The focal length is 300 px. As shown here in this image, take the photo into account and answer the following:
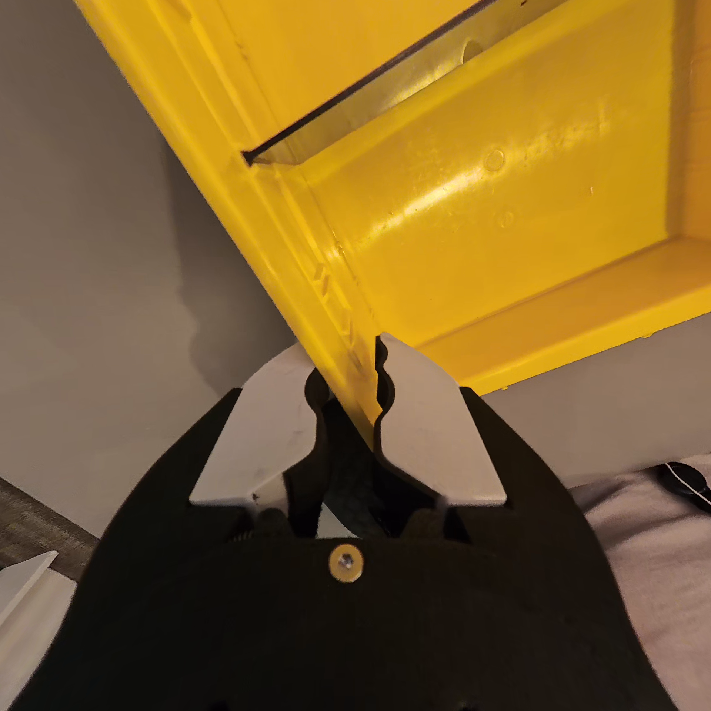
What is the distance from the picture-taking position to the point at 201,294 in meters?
0.19

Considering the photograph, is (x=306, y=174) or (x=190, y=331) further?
(x=190, y=331)

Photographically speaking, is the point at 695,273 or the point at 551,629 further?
the point at 695,273

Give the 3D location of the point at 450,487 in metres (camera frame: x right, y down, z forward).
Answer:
(0.021, 0.029, 0.065)

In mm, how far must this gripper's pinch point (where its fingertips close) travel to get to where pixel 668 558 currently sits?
340

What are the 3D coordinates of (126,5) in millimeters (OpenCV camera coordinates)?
(-49, -75, 64)

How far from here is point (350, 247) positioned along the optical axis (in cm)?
17.5

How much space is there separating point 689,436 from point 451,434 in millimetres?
331

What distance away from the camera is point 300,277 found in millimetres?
103

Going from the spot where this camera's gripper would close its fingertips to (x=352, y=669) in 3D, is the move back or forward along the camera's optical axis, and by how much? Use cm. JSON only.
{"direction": "back", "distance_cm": 10.4}

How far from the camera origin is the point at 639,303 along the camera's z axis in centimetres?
15.9

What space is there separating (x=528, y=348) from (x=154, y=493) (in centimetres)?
17.9

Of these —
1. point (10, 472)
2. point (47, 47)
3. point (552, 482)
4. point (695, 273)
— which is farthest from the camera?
point (10, 472)

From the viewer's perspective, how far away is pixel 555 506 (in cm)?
6.2

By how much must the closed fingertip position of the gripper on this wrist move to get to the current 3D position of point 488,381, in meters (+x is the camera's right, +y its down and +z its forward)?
(0.077, 0.024, 0.028)

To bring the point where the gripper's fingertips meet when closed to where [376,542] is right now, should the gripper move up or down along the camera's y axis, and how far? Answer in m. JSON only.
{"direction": "down", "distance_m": 0.042}

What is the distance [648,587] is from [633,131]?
0.33 m

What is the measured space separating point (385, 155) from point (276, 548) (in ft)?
0.57

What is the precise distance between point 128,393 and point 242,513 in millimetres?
222

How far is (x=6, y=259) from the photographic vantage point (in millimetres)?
176

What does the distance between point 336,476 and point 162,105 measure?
24.5cm

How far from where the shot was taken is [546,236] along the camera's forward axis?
177 millimetres

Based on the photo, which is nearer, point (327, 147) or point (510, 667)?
point (510, 667)

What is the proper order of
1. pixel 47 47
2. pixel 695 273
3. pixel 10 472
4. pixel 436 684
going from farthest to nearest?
pixel 10 472, pixel 695 273, pixel 47 47, pixel 436 684

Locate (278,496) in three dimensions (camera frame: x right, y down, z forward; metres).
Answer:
(-0.017, 0.031, 0.066)

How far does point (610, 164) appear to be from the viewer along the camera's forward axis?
0.525ft

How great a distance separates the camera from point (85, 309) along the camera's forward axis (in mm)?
192
